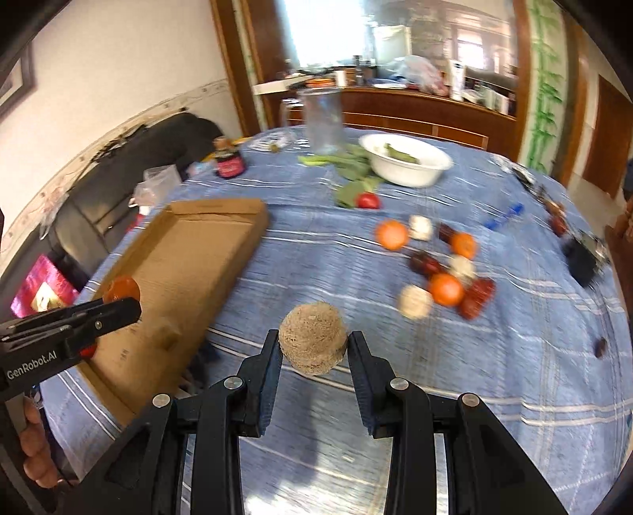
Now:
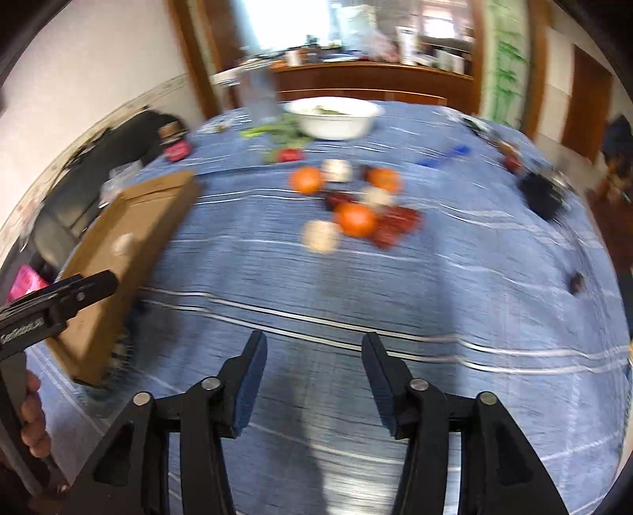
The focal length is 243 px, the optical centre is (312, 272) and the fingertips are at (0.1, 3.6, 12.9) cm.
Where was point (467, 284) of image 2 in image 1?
[527, 353]
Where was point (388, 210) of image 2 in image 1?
[472, 282]
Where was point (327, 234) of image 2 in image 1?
[421, 301]
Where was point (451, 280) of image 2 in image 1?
[515, 350]
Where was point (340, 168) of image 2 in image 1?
[424, 227]
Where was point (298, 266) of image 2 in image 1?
[393, 330]
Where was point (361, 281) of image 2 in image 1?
[448, 348]
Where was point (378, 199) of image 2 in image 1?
[463, 269]
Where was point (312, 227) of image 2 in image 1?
[406, 292]
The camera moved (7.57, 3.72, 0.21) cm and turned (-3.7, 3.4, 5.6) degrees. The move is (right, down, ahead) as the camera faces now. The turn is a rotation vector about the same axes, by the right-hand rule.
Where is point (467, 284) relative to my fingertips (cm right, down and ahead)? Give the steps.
In image 1: (527, 353)
Lens distortion: too large to triangulate
Estimated depth ≈ 17.1 cm
Right of the camera ≈ 12.8 cm
Down from the camera ≈ 0.9 cm
Offset = (right, down, depth) - fingertips = (12.8, 0.9, 17.1) - (0.1, 3.6, 12.9) = (12.7, -2.7, 4.2) cm
Would closing now pinch that exact spot? no
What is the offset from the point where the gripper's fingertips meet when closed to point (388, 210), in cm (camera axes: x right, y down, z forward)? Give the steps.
In image 1: (472, 282)
Lens distortion: too large to triangulate
Estimated depth ≈ 20.0 cm
Right of the camera ≈ 6.6 cm
Down from the camera ≈ -5.4 cm
Offset = (right, down, depth) - fingertips = (6.6, -5.4, 20.0) - (0.1, 3.6, 12.9) = (6.5, -9.0, 7.1) cm
Would closing now pinch that exact spot? no
